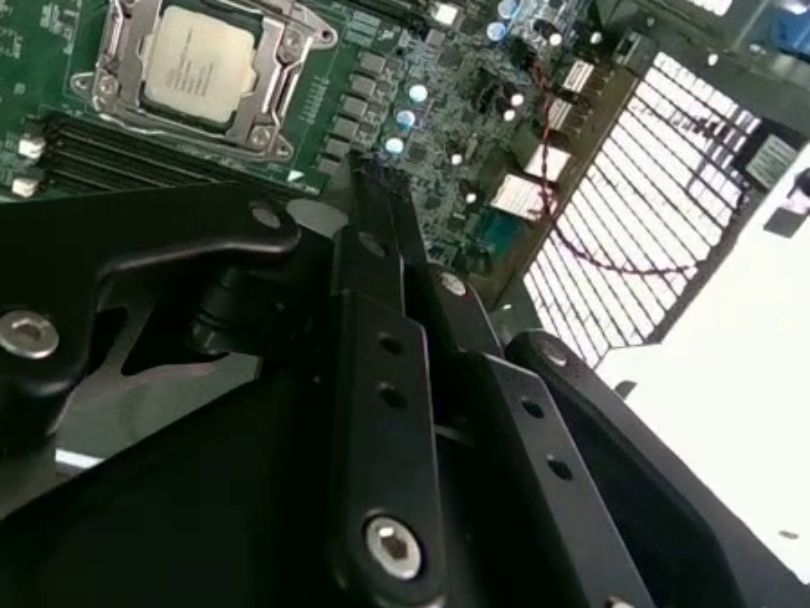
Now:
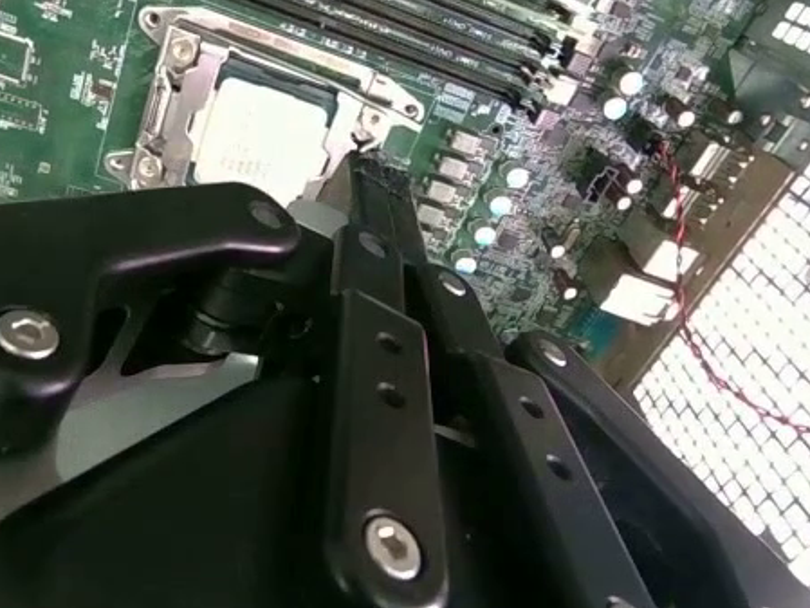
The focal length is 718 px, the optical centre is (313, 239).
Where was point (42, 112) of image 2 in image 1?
[17, 39]
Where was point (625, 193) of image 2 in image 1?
[509, 106]
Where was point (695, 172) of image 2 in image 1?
[567, 86]
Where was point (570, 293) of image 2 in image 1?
[471, 197]
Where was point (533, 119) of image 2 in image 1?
[424, 39]
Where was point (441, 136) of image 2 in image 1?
[353, 58]
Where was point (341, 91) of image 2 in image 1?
[266, 17]
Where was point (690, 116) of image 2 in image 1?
[558, 37]
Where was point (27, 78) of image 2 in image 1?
[4, 9]
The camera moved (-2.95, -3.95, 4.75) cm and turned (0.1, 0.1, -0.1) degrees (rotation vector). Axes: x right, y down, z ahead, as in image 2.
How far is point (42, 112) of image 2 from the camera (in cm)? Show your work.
Same point in image 1: (17, 39)
Lens distortion: small
Corrected for the turn = (17, 39) rotated by (-0.1, -0.1, 0.1) degrees = (16, 40)
Shift in y = 40 - 112 = -72 px
Pixels from centre = 40 - 239 = -199 px
Depth = (focal length × move down - pixels from centre × move ahead) / shift = (718 × (-3.95) - (-199) × 4.75) / (-72) = (-2836.1 - (-945.25)) / (-72) = -1890.85 / (-72) = 26.3 cm
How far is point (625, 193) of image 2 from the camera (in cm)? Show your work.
Same point in image 1: (509, 106)
Lens distortion: small
Corrected for the turn = (509, 106) rotated by (-0.1, -0.1, 0.1) degrees = (508, 108)
Shift in x = 508 - 625 = -117 px
Pixels from centre = 508 - 313 = 195 px
Depth = (focal length × move right - pixels from centre × move ahead) / shift = (718 × (-2.95) - 195 × 4.75) / (-117) = (-2118.1 - 926.25) / (-117) = -3044.35 / (-117) = 26.0 cm
